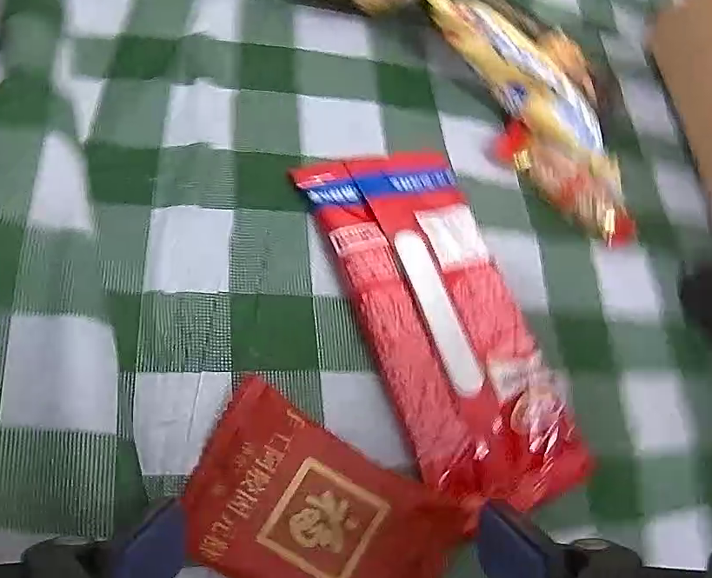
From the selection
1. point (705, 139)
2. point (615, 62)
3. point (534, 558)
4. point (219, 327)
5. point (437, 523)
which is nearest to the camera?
point (534, 558)

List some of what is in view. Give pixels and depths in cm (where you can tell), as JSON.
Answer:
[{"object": "green checked cloth", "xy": [109, 262]}, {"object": "gold emblem", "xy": [318, 522], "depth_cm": 16.8}, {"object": "long red snack pack", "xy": [440, 322], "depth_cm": 21.5}, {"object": "yellow bar", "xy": [535, 96], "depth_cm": 27.4}]

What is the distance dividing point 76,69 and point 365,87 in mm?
120

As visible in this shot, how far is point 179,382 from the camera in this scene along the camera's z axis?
0.625 ft

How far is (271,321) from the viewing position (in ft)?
0.686

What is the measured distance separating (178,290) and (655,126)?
276 millimetres

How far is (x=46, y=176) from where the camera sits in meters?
0.178

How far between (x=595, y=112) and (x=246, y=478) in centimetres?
24.0

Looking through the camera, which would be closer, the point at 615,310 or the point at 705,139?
the point at 615,310

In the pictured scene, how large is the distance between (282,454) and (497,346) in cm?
8.6

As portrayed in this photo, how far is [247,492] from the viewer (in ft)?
0.549

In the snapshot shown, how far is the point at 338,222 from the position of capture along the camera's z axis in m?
0.226

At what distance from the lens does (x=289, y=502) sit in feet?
0.552

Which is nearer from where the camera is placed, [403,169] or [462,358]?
[462,358]

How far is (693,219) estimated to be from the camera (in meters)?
0.304

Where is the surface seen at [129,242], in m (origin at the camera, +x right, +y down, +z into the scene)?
(-0.075, -0.016, 0.206)

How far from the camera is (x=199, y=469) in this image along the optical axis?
171mm

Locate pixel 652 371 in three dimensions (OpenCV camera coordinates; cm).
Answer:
(12.5, 3.2, 25.0)
